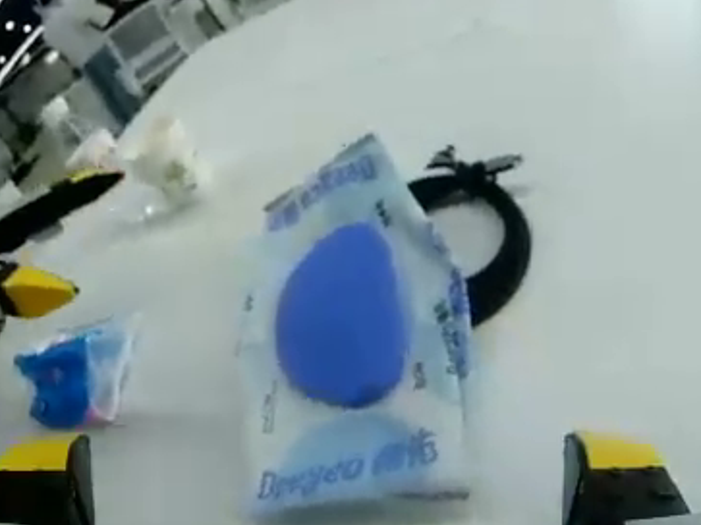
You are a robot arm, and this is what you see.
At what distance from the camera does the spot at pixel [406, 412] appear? 16.3 cm
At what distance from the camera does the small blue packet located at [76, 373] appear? 27.9 cm
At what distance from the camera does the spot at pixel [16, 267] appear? 17.1 cm
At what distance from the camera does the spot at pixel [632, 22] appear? 31.1 cm
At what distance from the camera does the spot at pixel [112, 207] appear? 50.2 cm
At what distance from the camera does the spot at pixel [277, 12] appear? 89.0 cm
